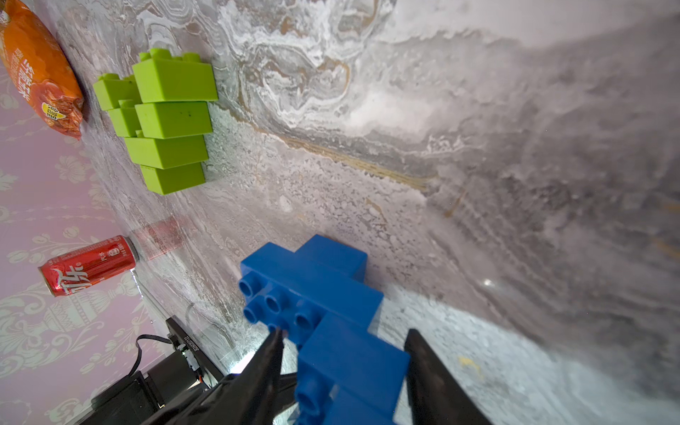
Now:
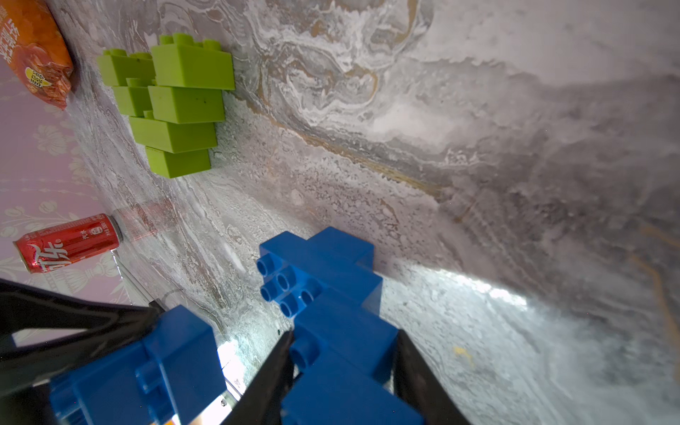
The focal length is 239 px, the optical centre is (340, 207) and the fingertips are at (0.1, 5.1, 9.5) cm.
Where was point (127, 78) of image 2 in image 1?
[120, 100]
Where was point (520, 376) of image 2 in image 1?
[537, 389]
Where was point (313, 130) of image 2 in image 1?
[293, 132]
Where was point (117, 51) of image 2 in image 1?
[109, 76]
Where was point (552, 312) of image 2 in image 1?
[566, 314]
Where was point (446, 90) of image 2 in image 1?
[420, 71]
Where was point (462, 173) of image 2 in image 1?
[446, 161]
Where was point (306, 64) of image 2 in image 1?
[279, 65]
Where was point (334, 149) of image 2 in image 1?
[315, 150]
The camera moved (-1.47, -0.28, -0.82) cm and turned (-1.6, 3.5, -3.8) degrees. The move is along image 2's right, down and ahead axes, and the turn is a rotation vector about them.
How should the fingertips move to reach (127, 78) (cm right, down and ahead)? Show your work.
Match in image 1: (120, 100)
Lens distortion: small
Without the rotation = (120, 100) rotated by (1.6, -3.5, 3.8) degrees = (96, 69)
Disparity in x = 96 - 127 = -31 px
Pixels from centre = 96 - 340 = -244 px
Depth = (focal length * move right - pixels from centre * move ahead) / disparity = (239 * (-1.47) - (-244) * (-0.82)) / (-31) = (-351.33 - 200.08) / (-31) = -551.41 / (-31) = 17.8 cm
Right of the camera ~ -15.9 cm
Down from the camera ~ -9.0 cm
From the fingertips = (right, down, depth) - fingertips = (-15.9, -9.0, 17.8) - (0.1, 5.1, 9.5) = (-16.0, -14.1, 8.3) cm
Between the fingers? no
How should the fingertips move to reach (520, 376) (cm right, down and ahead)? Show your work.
Match in image 1: (537, 389)
Lens distortion: small
Without the rotation = (537, 389) rotated by (1.6, -3.5, 3.8) degrees = (499, 382)
Disparity in x = 499 - 520 = -21 px
Pixels from centre = 499 - 340 = 159 px
Depth = (focal length * move right - pixels from centre * move ahead) / disparity = (239 * (-1.47) - 159 * (-0.82)) / (-21) = (-351.33 - (-130.38)) / (-21) = -220.95 / (-21) = 10.5 cm
Right of the camera ~ 8.0 cm
Down from the camera ~ 6.9 cm
From the fingertips = (right, down, depth) - fingertips = (8.0, 6.9, 10.5) - (0.1, 5.1, 9.5) = (7.9, 1.8, 1.0) cm
Between the fingers? no
